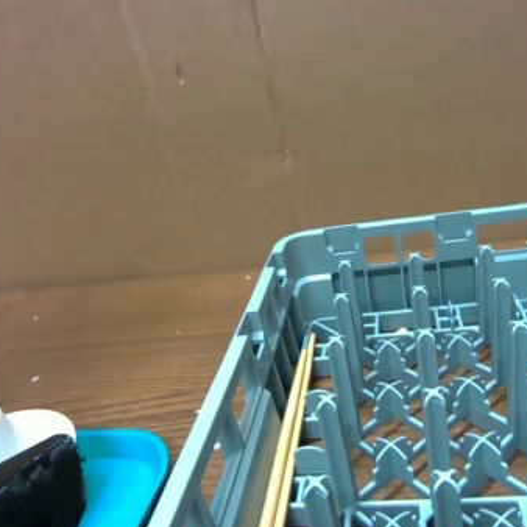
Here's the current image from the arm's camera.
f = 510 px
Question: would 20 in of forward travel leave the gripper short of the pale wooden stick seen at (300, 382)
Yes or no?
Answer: no

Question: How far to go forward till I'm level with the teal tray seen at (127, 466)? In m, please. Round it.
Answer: about 0.20 m

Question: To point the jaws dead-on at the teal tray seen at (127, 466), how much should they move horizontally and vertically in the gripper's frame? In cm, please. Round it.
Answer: left by 14 cm, down by 21 cm

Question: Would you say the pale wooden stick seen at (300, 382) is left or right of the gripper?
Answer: left

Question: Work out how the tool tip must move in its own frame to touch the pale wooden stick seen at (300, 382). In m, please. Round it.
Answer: left by 0.02 m, down by 0.15 m, forward by 0.23 m

